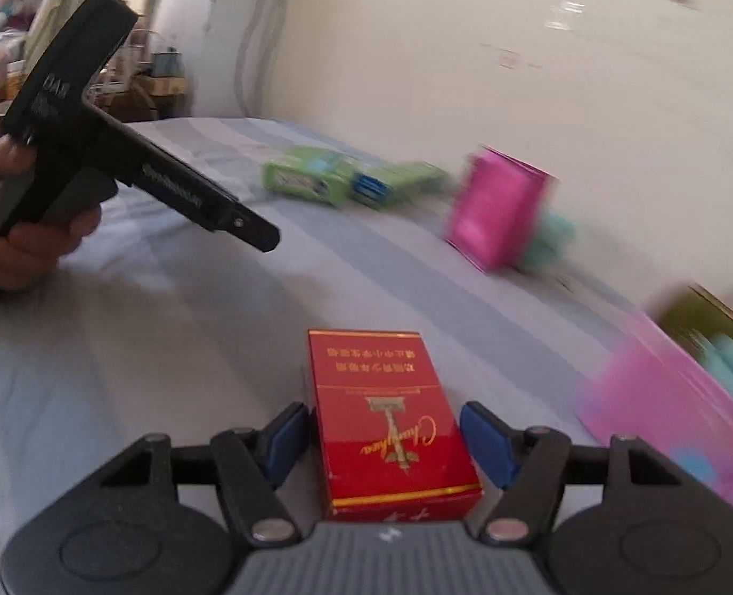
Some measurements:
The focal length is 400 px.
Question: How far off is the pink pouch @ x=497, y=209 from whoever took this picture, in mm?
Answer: 329 mm

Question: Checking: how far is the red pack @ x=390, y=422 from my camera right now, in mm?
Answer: 125 mm

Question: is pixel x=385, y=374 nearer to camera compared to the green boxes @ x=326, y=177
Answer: yes

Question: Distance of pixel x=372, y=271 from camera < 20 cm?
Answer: no

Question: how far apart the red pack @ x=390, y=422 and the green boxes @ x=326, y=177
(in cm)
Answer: 30.6 cm

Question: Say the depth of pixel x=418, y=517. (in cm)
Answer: 10.6 cm

